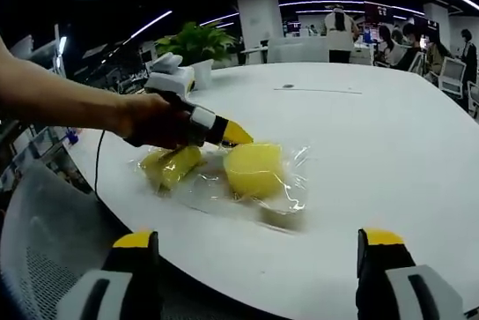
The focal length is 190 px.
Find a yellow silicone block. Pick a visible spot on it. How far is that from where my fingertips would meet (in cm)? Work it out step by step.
Where the fingertips would meet: at (273, 228), depth ≈ 12.8 cm
Yellow silicone block: at (252, 165), depth ≈ 22.2 cm
Ahead = object depth − fingertip depth = 22.2 − 12.8 = 9.4 cm
Right of the fingertips ≈ -1.8 cm
Down from the fingertips ≈ -4.0 cm
Distance = √(ahead² + right² + down²) = √(9.4² + (-1.8)² + (-4.0)²) = 10.4 cm
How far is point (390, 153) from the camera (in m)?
0.249
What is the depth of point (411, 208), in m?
0.162
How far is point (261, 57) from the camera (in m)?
4.018
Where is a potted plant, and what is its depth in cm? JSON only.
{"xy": [202, 44], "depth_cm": 67.8}
